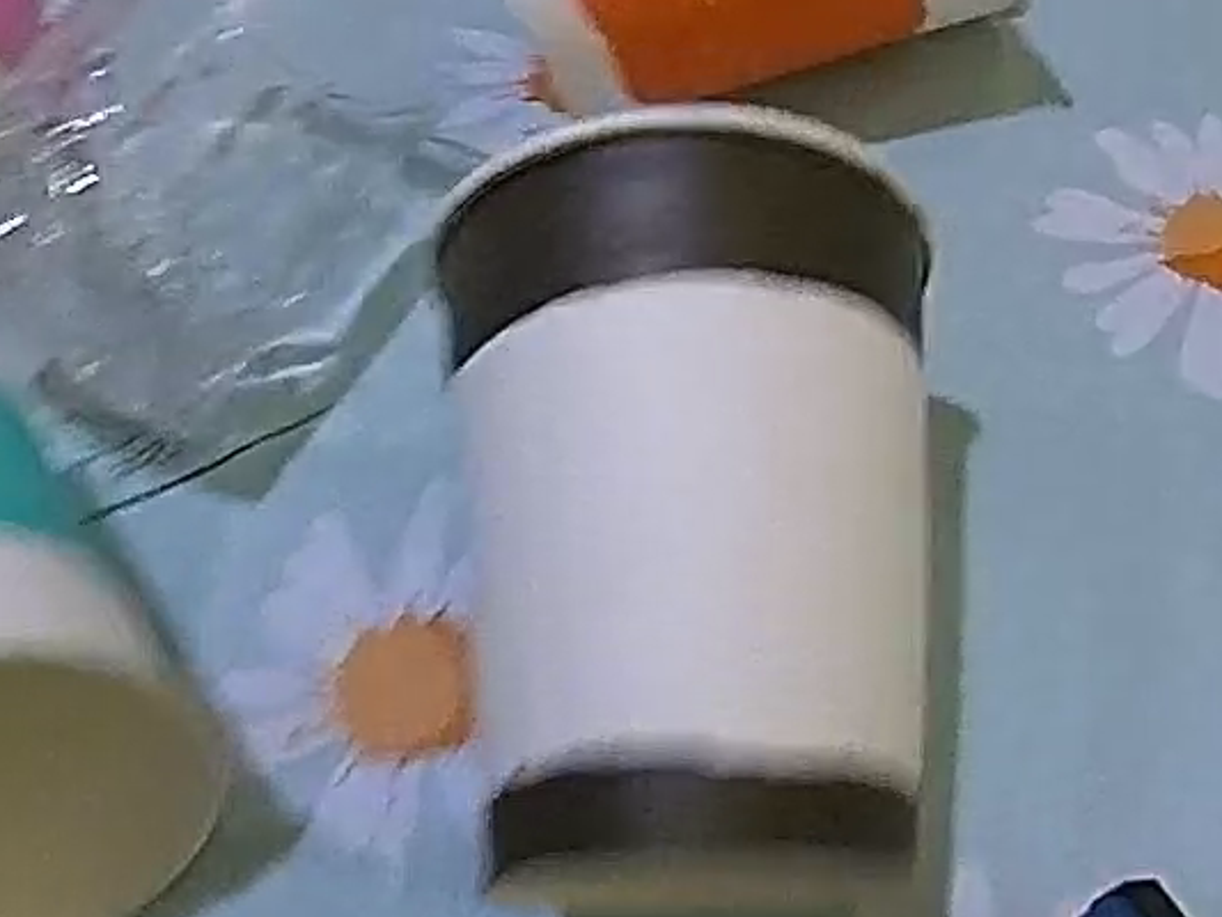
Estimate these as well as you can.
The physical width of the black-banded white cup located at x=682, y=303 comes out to 56 millimeters.
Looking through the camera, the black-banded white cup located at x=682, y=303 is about 166 millimeters away.
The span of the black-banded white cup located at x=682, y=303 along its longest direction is 98 millimeters.
